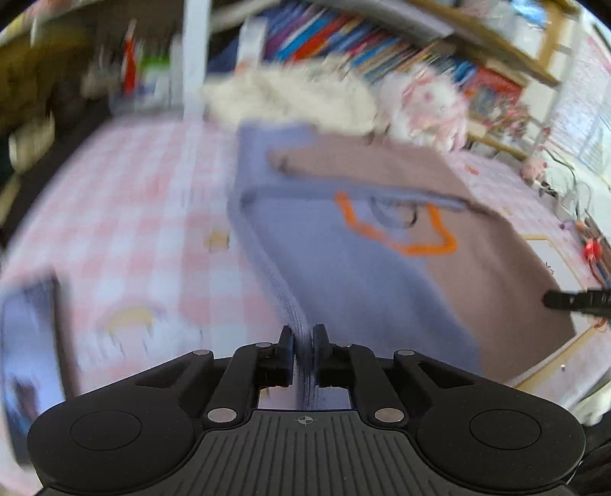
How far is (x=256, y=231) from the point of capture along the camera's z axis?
0.26 m

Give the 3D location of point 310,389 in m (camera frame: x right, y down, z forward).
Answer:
(0.002, 0.062, 0.131)

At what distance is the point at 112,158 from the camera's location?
0.34m

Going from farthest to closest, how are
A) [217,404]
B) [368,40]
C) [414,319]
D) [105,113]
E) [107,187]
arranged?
1. [368,40]
2. [105,113]
3. [107,187]
4. [414,319]
5. [217,404]

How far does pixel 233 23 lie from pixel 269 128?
24.3 cm

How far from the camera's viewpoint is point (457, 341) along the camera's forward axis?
7.80 inches

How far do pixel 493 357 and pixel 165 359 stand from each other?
26.2 centimetres

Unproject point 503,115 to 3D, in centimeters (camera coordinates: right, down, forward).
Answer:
(54.2, -40.5, 56.8)

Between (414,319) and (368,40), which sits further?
(368,40)

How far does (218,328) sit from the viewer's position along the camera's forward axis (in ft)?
0.65

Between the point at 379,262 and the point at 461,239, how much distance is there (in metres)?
0.13

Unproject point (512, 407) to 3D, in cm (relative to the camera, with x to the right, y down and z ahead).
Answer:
(5.3, 3.7, 5.2)

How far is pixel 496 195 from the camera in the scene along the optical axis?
1.486ft

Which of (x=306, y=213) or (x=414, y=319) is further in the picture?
(x=306, y=213)

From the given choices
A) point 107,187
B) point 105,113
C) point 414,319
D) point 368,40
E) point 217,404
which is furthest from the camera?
point 368,40

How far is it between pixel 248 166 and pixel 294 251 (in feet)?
0.46

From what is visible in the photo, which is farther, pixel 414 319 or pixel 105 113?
pixel 105 113

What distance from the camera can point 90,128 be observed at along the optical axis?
1.163 ft

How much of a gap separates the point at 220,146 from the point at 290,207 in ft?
0.62

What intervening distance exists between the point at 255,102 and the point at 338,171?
22.6cm

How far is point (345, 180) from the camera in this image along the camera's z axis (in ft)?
1.10

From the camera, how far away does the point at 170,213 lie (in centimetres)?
27.3

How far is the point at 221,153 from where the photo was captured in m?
0.37
